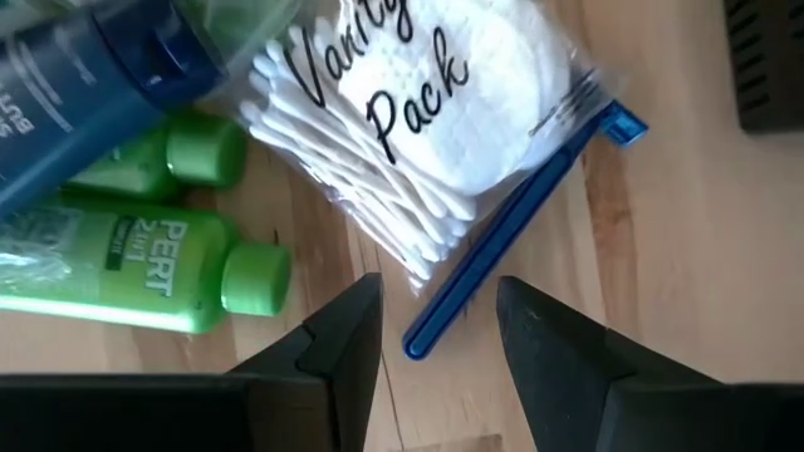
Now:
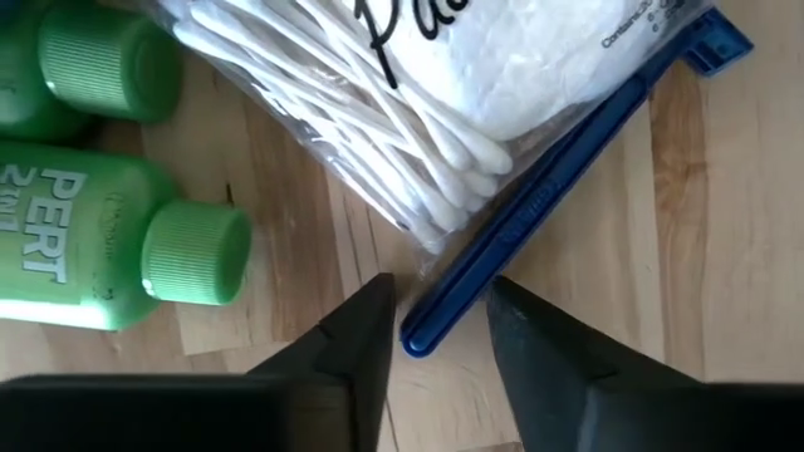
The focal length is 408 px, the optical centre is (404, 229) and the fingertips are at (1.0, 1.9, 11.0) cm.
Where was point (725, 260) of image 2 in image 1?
[653, 284]
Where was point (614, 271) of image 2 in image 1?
[566, 294]
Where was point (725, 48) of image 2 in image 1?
[631, 128]
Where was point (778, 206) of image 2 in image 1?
[688, 242]
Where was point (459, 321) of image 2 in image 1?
[447, 330]
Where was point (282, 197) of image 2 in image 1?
[313, 240]
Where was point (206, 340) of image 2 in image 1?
[254, 344]
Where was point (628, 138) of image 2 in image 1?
[569, 193]
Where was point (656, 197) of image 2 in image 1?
[594, 237]
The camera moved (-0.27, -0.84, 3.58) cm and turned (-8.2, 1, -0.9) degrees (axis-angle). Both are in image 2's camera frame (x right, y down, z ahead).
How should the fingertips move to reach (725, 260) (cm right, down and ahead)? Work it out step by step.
Same point in image 1: (653, 284)
Lens distortion: small
Without the rotation = (653, 284) rotated by (8.2, -1, 0.9) degrees = (641, 229)
Disparity in x = 641 - 725 = -84 px
Pixels from centre = 641 - 404 = 237 px
Depth = (focal length · move right - pixels from centre · move ahead) / disparity = (408 · (-0.27) - 237 · 3.58) / (-84) = (-110.16 - 848.46) / (-84) = -958.62 / (-84) = 11.4 cm
Right of the camera = (x - centre x) · depth / focal length = (725 - 404) · 11.4 / 408 = 9.0 cm
Down from the camera = (y - centre y) · depth / focal length = (260 - 229) · 11.4 / 408 = 0.9 cm
From the fingertips = (right, down, depth) - fingertips = (9.0, 0.9, 11.4) - (1.0, 1.9, 11.0) = (8.0, -1.0, 0.4) cm
Between the fingers? no
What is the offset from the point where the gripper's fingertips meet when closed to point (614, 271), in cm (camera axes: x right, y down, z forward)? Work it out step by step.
Same point in image 1: (566, 294)
Lens distortion: small
Without the rotation = (566, 294) rotated by (8.2, -1, 0.9) degrees = (555, 237)
Disparity in x = 555 - 614 = -59 px
Pixels from centre = 555 - 404 = 151 px
Depth = (focal length · move right - pixels from centre · move ahead) / disparity = (408 · (-0.27) - 151 · 3.58) / (-59) = (-110.16 - 540.58) / (-59) = -650.74 / (-59) = 11.0 cm
Right of the camera = (x - centre x) · depth / focal length = (614 - 404) · 11.0 / 408 = 5.7 cm
Down from the camera = (y - centre y) · depth / focal length = (271 - 229) · 11.0 / 408 = 1.1 cm
From the fingertips = (right, down, depth) - fingertips = (5.7, 1.1, 11.0) - (1.0, 1.9, 11.0) = (4.7, -0.8, 0.0) cm
Between the fingers? maybe
